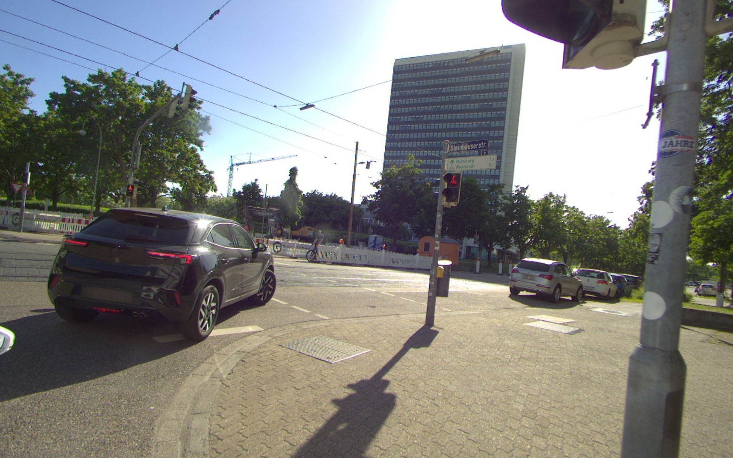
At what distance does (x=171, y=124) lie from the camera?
30.8 metres

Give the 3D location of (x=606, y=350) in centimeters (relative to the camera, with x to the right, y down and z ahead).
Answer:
(437, 197, 692)

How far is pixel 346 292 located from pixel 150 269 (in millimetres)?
6755

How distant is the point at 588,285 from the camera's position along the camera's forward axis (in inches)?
746

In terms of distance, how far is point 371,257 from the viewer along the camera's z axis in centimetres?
2565

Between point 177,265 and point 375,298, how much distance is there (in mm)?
6465

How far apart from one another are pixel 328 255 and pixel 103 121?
22009mm

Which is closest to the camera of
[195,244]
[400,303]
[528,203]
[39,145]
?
[195,244]

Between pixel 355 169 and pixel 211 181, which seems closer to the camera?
pixel 355 169

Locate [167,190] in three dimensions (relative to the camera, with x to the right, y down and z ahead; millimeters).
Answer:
(-21302, -4965, 39965)

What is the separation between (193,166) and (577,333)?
1238 inches

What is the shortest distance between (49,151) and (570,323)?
36.8 m

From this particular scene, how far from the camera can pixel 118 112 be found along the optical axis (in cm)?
2781

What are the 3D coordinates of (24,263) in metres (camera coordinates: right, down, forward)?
(-7.99, 0.54, 8.76)

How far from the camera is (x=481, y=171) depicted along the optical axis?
6.97 meters

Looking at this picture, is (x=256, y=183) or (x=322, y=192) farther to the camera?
(x=322, y=192)

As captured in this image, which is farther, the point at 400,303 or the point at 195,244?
the point at 400,303

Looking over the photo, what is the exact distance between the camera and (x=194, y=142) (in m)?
40.0

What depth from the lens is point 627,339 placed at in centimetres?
833

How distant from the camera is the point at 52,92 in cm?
2933

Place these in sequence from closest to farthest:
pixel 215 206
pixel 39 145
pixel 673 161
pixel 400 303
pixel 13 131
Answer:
1. pixel 673 161
2. pixel 400 303
3. pixel 13 131
4. pixel 39 145
5. pixel 215 206

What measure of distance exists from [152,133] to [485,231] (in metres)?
39.3

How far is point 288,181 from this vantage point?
30596 millimetres
